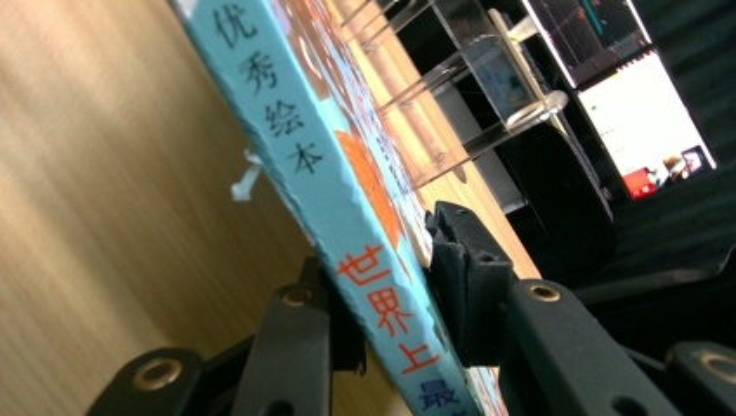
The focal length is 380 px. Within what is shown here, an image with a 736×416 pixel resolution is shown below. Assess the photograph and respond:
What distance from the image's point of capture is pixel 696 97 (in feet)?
5.70

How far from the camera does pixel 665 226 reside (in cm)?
203.1

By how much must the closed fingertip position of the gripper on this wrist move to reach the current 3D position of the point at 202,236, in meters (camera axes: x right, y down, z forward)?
(-0.082, 0.006, 0.055)

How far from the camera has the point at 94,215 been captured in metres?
0.14

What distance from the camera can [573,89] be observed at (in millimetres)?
1828

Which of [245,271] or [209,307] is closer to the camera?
[209,307]

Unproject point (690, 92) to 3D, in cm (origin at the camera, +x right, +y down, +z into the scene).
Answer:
(149.7, -53.5, 173.8)

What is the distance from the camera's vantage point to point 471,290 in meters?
0.08

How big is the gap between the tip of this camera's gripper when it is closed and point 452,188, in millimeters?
362

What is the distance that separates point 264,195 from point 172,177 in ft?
0.17

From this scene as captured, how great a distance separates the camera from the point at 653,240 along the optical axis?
81.80 inches

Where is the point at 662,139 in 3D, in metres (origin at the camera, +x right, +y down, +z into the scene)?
(1.390, -0.322, 1.764)

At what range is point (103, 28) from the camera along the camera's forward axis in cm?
17.5

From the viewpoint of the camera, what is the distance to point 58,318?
0.381ft

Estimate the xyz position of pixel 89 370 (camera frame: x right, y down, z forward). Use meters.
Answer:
(-0.086, 0.051, 0.116)

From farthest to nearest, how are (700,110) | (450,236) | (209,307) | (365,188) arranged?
(700,110), (209,307), (450,236), (365,188)

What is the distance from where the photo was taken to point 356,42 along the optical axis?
419mm

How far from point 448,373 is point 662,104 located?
7.186 ft

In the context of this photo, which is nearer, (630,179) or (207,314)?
(207,314)

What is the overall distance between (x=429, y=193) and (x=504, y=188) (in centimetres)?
104.2

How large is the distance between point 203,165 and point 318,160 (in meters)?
0.15

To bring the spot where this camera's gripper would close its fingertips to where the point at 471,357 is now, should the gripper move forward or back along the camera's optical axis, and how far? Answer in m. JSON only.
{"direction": "back", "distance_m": 0.033}

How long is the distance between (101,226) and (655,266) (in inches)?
104.42

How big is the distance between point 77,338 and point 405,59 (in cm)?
51.6

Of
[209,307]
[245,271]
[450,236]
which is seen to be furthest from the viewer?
[245,271]

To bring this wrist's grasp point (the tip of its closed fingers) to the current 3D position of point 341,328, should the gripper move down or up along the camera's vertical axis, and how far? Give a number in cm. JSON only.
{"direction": "down", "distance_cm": 1.8}

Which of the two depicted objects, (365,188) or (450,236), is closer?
(365,188)
